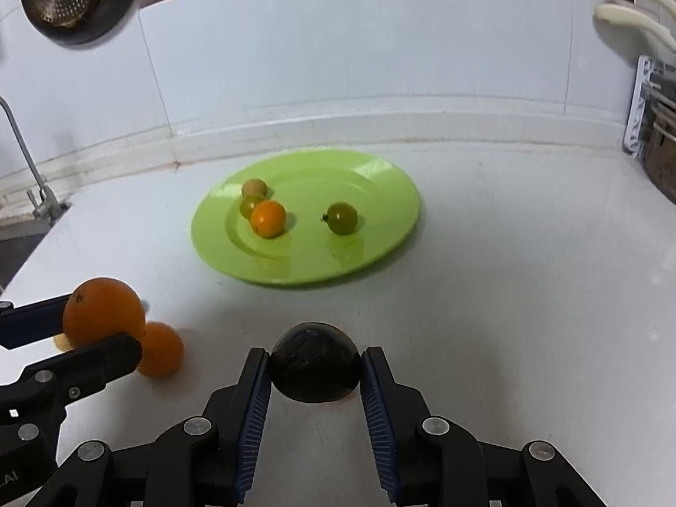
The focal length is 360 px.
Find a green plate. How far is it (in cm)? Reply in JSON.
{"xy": [308, 180], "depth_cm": 39.7}
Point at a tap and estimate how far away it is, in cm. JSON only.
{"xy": [46, 207], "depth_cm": 45.6}
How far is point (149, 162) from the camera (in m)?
0.505
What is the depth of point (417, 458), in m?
0.071
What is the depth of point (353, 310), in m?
0.259
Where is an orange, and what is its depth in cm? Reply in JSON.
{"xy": [102, 308], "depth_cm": 13.2}
